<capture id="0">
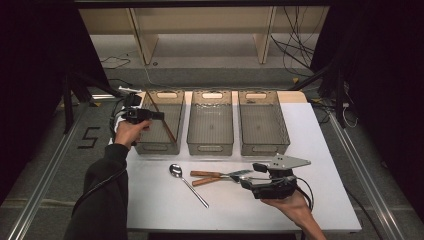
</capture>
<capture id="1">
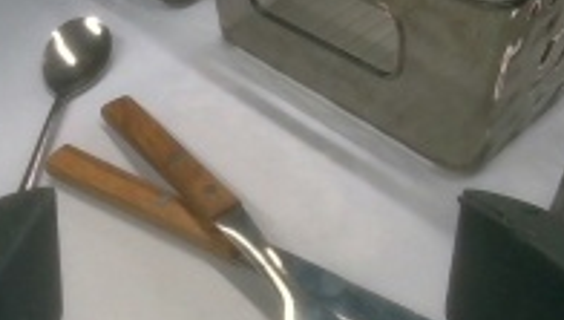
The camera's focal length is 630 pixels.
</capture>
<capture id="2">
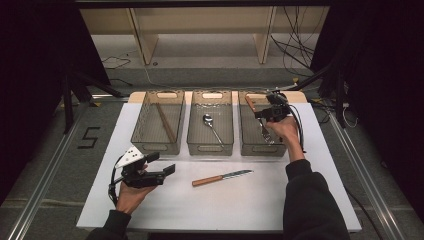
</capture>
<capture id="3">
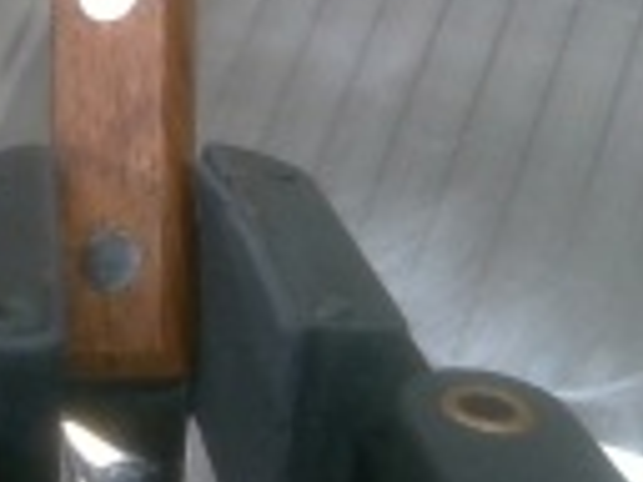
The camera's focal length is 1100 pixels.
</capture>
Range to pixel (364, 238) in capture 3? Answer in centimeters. about 19.2 centimeters
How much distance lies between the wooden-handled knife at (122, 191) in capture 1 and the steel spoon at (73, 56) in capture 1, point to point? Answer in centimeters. about 10.4 centimeters
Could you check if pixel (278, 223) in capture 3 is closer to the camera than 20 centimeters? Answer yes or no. yes
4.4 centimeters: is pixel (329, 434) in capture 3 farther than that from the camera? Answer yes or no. yes
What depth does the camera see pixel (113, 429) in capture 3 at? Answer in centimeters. about 8.8 centimeters
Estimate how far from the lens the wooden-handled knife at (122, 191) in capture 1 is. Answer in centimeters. about 24.2 centimeters
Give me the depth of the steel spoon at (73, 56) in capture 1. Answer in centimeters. about 31.0 centimeters
